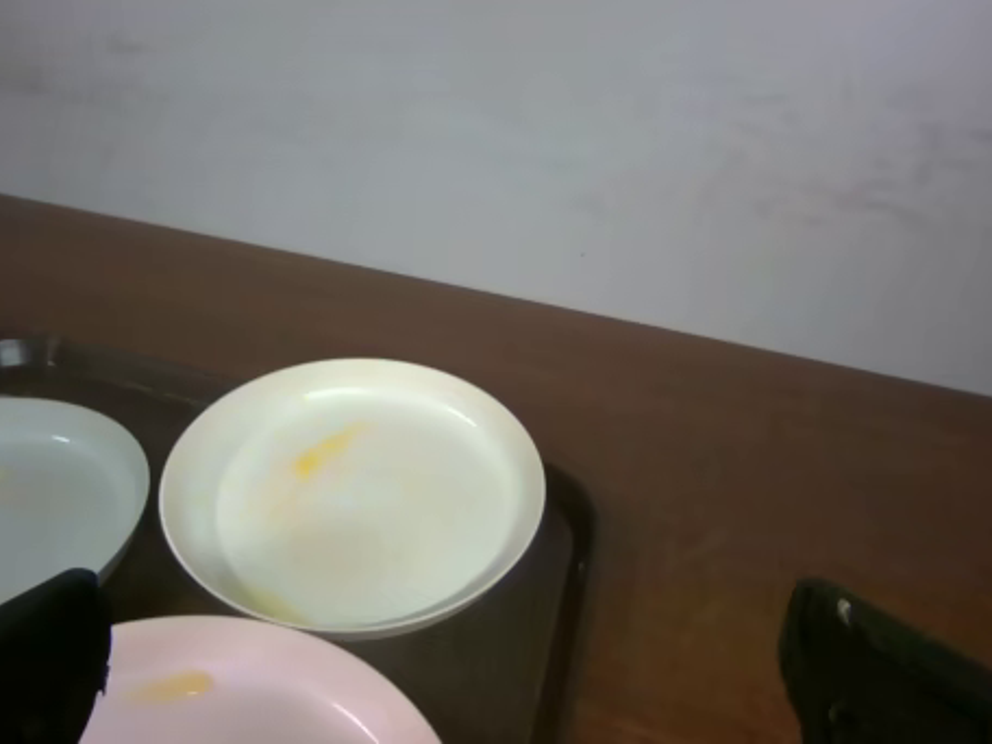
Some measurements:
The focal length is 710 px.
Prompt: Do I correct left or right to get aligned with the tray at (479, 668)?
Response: Right, no doubt.

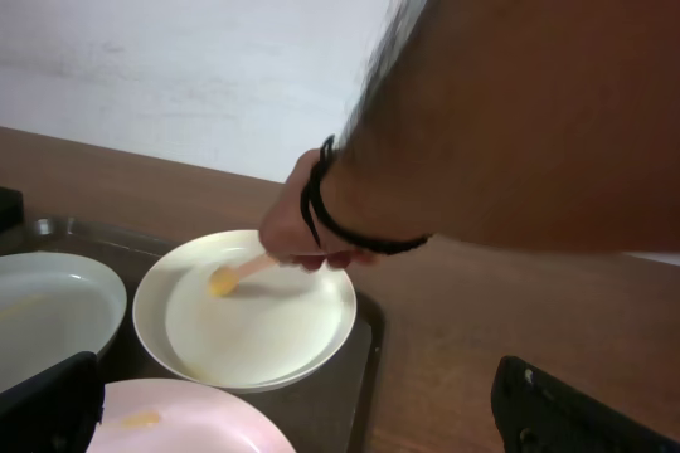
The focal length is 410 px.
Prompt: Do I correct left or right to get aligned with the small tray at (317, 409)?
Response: Right, no doubt.

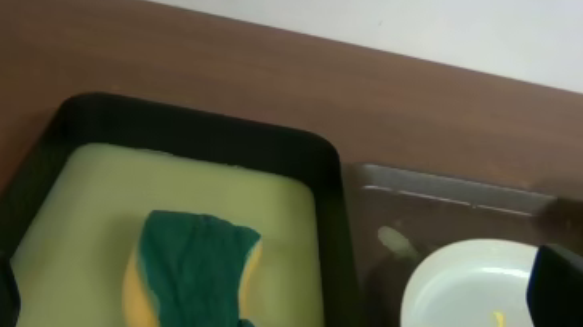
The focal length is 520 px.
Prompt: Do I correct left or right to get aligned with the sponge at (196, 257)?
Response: Left, no doubt.

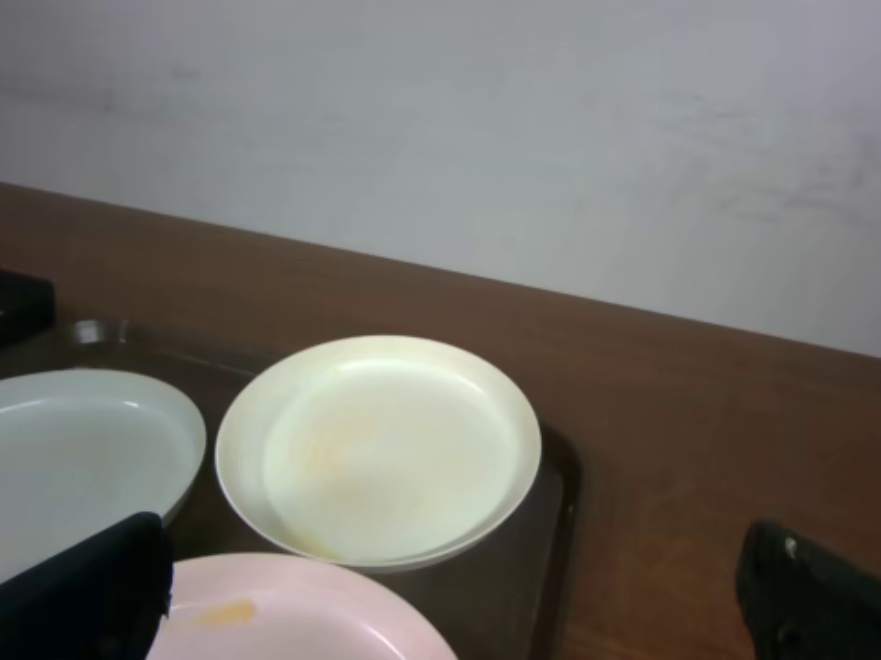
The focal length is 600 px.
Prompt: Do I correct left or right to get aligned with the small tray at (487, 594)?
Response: Right, no doubt.

